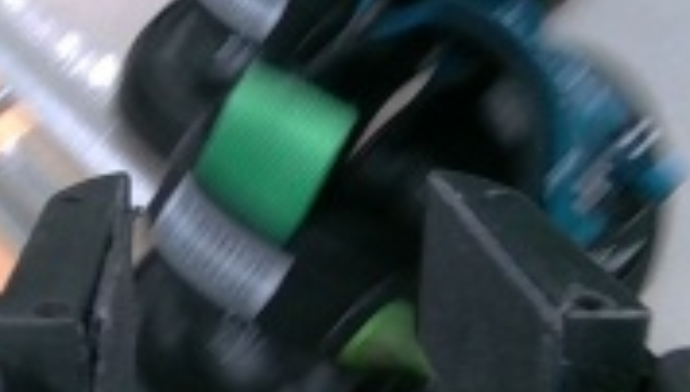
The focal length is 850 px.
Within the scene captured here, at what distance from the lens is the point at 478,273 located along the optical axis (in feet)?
0.294

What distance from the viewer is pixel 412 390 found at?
0.183 meters

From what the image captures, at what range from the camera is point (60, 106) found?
256mm

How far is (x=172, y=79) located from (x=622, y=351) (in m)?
0.186

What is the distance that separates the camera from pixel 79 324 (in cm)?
6.9

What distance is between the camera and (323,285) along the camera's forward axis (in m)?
0.178

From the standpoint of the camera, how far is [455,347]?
0.096m

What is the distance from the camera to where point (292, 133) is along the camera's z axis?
0.176m

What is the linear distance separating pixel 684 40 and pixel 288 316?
200 millimetres

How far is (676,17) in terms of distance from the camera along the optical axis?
31.7 centimetres

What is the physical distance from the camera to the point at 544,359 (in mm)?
76

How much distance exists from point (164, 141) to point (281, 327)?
85 millimetres

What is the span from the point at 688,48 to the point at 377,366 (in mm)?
190

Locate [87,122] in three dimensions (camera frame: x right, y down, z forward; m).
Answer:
(-0.080, -0.023, 0.253)

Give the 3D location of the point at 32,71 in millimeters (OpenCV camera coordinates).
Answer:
(-102, -40, 262)

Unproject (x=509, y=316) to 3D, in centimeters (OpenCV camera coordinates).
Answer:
(1.5, 1.1, 8.3)
